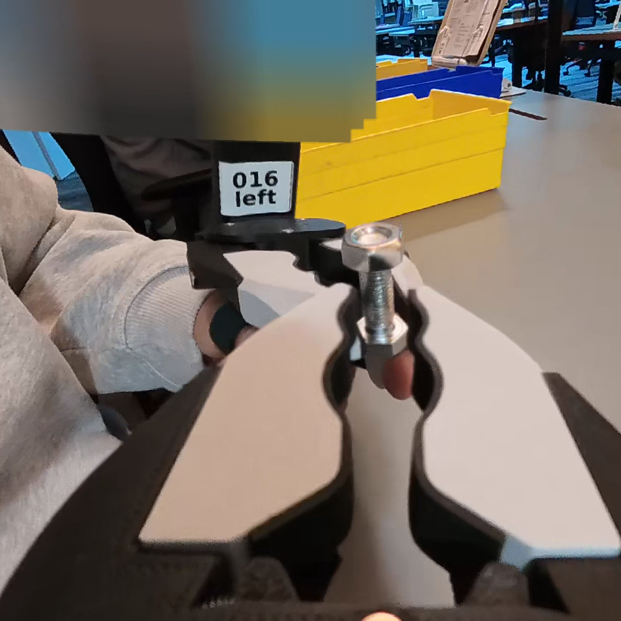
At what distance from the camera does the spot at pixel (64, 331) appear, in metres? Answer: about 0.329 m
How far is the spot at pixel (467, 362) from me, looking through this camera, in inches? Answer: about 3.7 in
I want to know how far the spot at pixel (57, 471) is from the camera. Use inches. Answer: about 11.0 in
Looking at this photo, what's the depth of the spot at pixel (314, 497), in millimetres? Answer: about 70 mm
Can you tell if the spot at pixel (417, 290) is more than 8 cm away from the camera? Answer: yes
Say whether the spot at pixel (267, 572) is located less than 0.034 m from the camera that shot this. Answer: no
